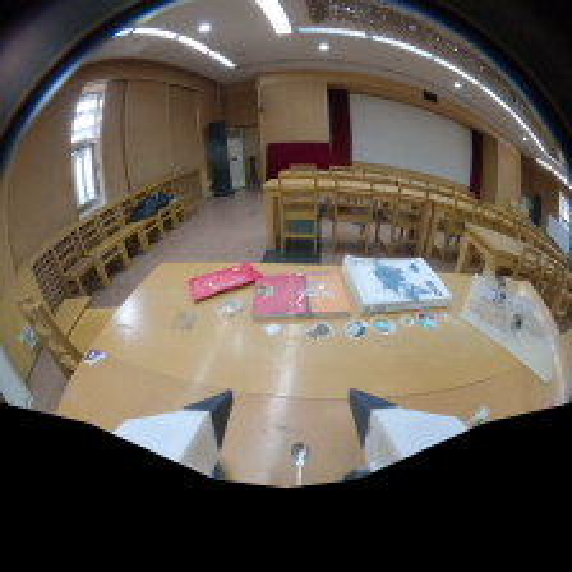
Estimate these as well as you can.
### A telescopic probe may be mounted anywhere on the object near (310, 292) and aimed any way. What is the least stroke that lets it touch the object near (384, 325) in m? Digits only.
0.060

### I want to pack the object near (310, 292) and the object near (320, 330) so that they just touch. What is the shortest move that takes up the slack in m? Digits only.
0.023

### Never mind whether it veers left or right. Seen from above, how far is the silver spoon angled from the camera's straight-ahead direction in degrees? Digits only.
2

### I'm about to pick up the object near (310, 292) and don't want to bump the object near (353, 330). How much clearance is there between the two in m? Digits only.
0.027

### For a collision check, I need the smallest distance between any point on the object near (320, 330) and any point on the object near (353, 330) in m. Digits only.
0.028

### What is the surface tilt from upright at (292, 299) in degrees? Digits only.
89

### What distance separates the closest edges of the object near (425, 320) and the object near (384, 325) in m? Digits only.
0.072

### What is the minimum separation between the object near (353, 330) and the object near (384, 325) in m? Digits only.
0.015

